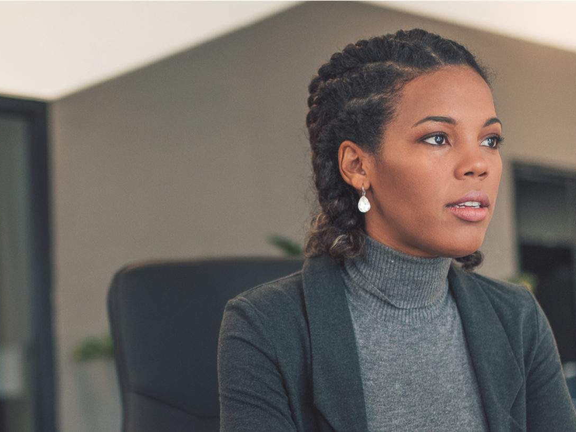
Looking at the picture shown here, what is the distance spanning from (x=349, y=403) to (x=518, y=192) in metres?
5.03

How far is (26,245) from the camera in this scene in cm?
447

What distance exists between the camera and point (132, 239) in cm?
450

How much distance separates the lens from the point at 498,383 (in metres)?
1.09

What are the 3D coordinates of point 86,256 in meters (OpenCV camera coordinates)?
(-0.84, 0.17, 4.43)

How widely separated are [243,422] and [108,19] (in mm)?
3062

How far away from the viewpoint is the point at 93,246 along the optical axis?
4.43 m

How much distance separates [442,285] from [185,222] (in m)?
3.54

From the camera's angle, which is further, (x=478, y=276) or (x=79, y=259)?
(x=79, y=259)

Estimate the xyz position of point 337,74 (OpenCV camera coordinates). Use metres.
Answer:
(0.05, -0.15, 1.11)

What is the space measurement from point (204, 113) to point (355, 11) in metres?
0.94

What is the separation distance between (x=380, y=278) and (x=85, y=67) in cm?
339

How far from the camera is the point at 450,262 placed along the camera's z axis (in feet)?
3.63

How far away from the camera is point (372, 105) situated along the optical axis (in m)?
1.03

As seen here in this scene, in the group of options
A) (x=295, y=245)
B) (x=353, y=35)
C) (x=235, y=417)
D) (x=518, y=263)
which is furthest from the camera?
(x=518, y=263)

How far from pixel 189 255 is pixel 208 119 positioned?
618 millimetres

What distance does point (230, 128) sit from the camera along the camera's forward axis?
475cm

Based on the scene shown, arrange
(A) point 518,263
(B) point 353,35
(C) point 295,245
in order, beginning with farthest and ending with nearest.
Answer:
(A) point 518,263 > (B) point 353,35 > (C) point 295,245

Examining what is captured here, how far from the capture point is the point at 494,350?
1.10 metres

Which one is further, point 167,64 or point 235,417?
point 167,64

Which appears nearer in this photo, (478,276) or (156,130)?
(478,276)

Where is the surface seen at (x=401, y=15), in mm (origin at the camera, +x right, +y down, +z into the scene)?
(549, -972, 5221)

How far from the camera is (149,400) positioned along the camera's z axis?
1446 millimetres
